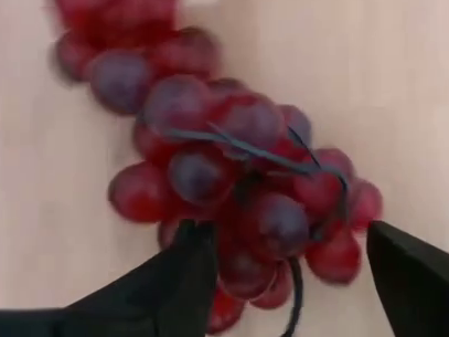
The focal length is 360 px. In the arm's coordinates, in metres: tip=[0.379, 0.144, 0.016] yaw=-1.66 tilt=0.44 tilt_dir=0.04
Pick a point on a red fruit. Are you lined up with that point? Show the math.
Red fruit: pixel (138, 191)
Spot straight below the gripper: (299, 233)
Error right in the image ≈ -0.047 m
Error up in the image ≈ 0.013 m
Image right, in the arm's axes = (cos(yaw), sin(yaw)) = (cos(-1.66), sin(-1.66)) = (-0.089, -0.996)
Image up, in the arm's axes = (-sin(yaw), cos(yaw)) = (0.996, -0.089)
Move = error right × image right + error up × image up = -0.047 × (-0.089, -0.996) + 0.013 × (0.996, -0.089) = (0.017, 0.046) m
Goal = tip + move = (0.379, 0.144) + (0.017, 0.046) = (0.396, 0.190) m
Distance to move = √(0.017² + 0.046²) = 0.049 m
Lined up (within 0.02 m)? 0.049 ≥ 0.02, so no
